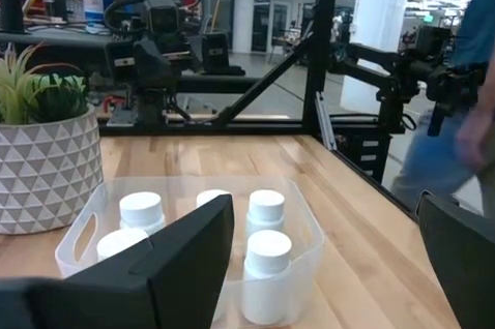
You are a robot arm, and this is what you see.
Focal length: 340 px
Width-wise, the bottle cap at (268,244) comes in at 3.5 centimetres.
